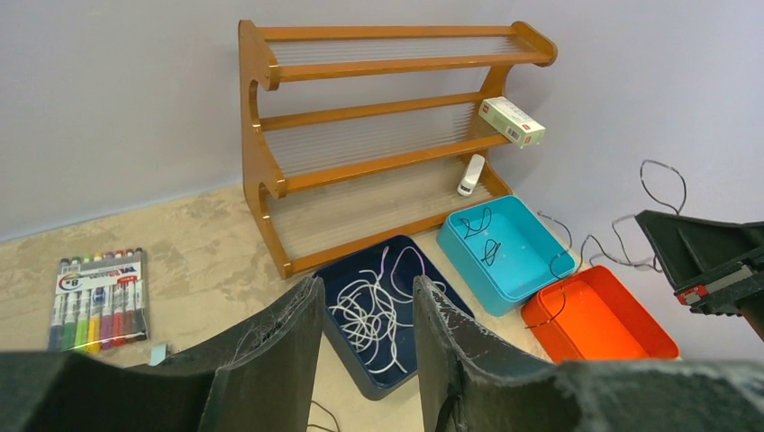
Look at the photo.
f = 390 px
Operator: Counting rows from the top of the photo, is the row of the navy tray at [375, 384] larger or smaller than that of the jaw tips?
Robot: larger
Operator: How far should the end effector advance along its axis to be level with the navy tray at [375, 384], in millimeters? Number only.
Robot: 86
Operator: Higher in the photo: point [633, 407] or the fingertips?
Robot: the fingertips
